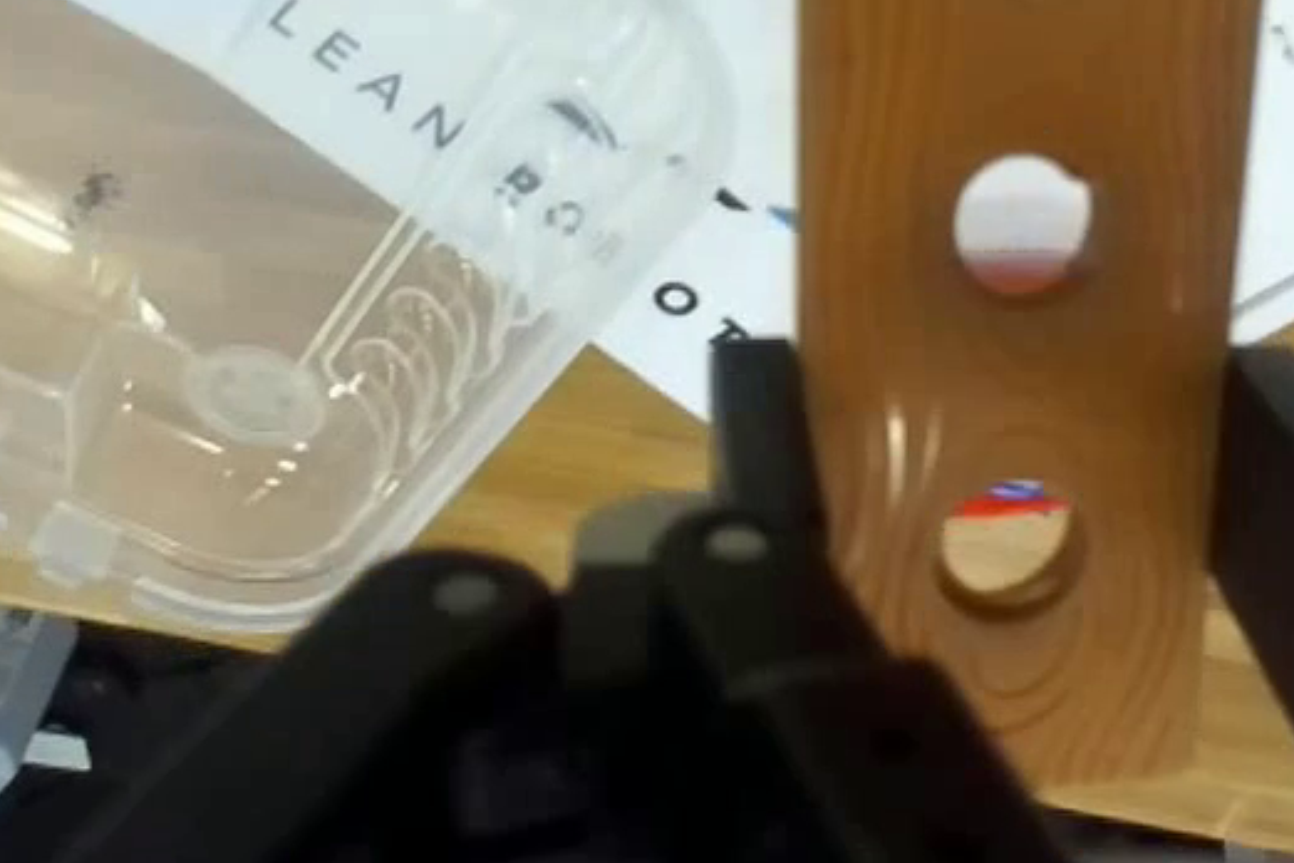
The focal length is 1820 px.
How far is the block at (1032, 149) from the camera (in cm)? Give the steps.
Actual size: about 3.9 cm
Endpoints: (800, 141), (1248, 157)
Size in the image = sqrt((1248 - 800)^2 + (157 - 141)^2) = 448 px
Distance from the camera = focal length * actual size / size in the image = 1820 * 3.9 / 448 = 15.8 cm
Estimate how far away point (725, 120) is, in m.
0.373
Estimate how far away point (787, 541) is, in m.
0.127
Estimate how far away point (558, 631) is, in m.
0.121
